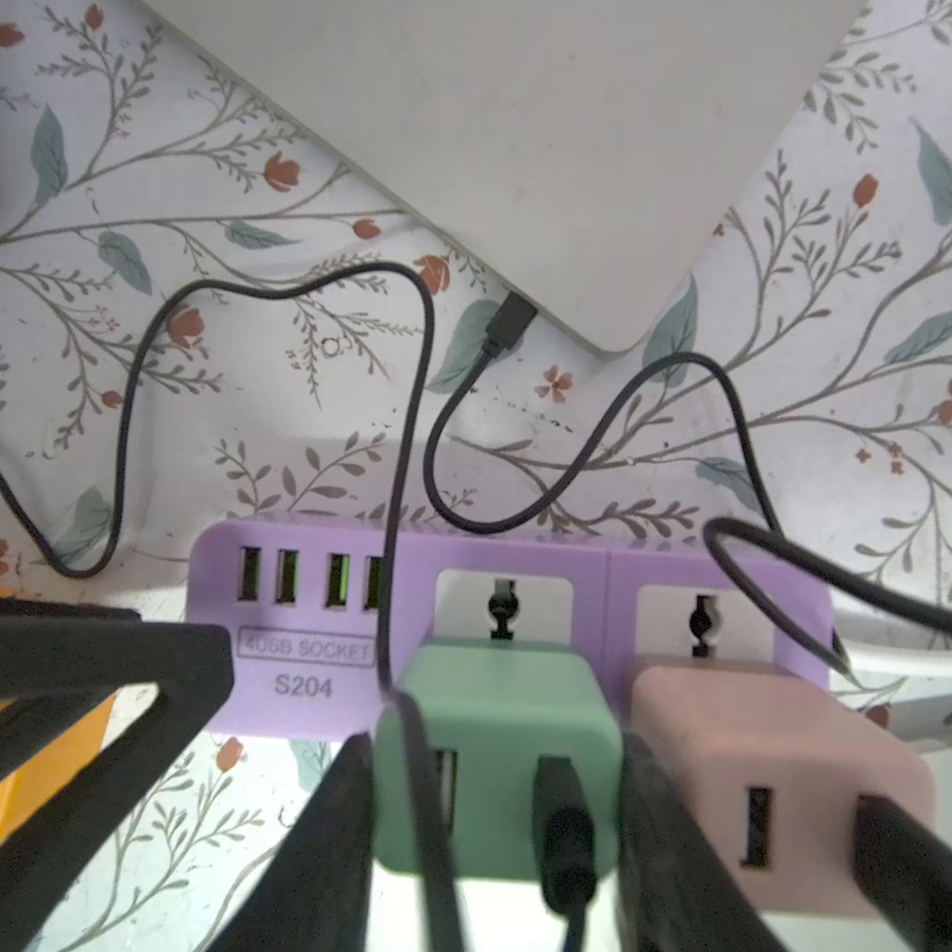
**Question:** What's the offset between my fingertips and the green charger, per axis of my own frame (inches)? Digits only. Use signs: + is left and down and forward.
**Answer:** (-0.1, -0.7, +0.0)

**Question:** So is the purple power strip left of the fingers, or right of them?
**Answer:** left

**Question:** please estimate depth for the purple power strip
(Unit: inches) Digits only.
**Answer:** 5.1

